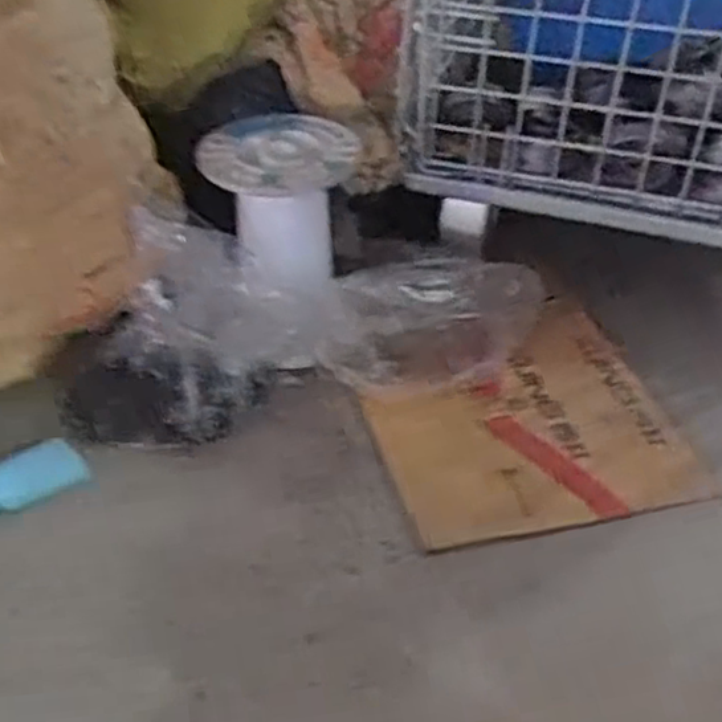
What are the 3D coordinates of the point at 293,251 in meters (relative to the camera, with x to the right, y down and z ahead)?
(-0.072, -0.117, 0.998)

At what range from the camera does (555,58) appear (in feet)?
3.453

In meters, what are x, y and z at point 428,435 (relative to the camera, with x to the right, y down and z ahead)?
(0.069, 0.076, 0.989)

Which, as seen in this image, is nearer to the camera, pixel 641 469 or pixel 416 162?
pixel 641 469

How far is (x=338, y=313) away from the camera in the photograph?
3.336 ft

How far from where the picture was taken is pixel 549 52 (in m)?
1.046

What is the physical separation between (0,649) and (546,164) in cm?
79.3

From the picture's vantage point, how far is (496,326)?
1.073 m

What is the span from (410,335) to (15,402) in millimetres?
426

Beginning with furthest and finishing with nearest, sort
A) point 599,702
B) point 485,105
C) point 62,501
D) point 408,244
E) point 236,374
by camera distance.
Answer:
point 408,244
point 485,105
point 236,374
point 62,501
point 599,702

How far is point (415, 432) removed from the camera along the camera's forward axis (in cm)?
99.1

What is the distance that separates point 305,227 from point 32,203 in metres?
0.275

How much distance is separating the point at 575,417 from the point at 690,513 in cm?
15.0

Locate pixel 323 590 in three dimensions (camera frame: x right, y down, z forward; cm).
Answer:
(-3.3, 20.0, 83.8)

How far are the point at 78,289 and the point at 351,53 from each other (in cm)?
54.7

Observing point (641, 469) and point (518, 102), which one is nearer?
point (641, 469)

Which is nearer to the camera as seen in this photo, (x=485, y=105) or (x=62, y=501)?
(x=62, y=501)

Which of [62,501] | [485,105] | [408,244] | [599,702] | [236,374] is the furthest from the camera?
[408,244]

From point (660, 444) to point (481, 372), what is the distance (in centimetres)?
19.7

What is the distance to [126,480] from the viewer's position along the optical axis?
3.003ft

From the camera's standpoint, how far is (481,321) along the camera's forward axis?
1068 millimetres

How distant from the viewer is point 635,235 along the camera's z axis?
115.3 cm

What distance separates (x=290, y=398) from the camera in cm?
100.9
